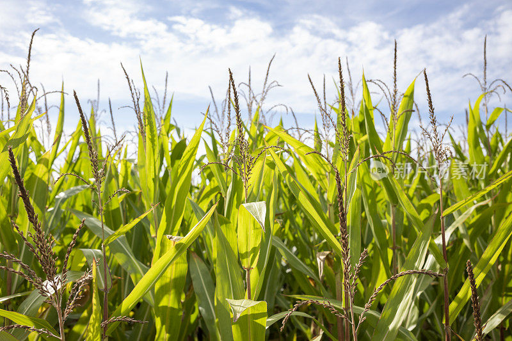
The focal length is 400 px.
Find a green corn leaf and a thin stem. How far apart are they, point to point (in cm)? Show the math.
Green corn leaf: at (178, 191), depth ≈ 121.8 cm
Thin stem: at (445, 270), depth ≈ 113.0 cm
Gap in the image plane ≈ 81.0 cm
Depth gap = 121.8 − 113.0 = 8.8 cm
Straight-line distance = √(gap in the image plane² + depth gap²) = √(81.0² + 8.8²) = 81.5 cm
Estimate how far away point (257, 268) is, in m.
1.087
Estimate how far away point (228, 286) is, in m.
1.060
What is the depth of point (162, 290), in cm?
113.0
